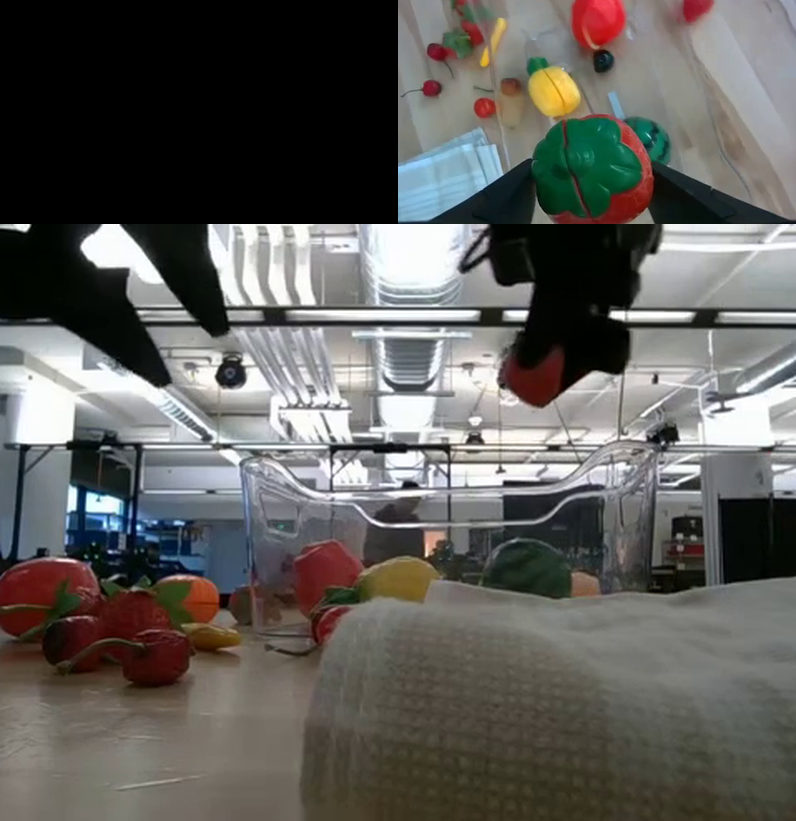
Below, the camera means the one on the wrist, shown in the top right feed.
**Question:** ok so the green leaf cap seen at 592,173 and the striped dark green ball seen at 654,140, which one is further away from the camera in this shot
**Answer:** the striped dark green ball

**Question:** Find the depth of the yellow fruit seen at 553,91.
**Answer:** approx. 24.2 cm

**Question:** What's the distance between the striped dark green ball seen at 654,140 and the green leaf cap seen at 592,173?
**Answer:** approx. 16.3 cm

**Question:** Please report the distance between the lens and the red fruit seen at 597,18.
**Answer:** approx. 23.9 cm

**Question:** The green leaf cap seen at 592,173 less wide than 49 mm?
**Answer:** yes

